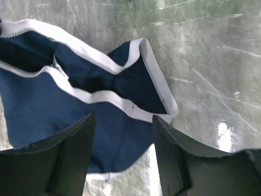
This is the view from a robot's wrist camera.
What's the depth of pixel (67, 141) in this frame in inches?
3.4 inches
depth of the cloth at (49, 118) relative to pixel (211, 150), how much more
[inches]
5.9 inches
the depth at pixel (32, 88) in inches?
8.3 inches
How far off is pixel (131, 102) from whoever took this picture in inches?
8.0 inches
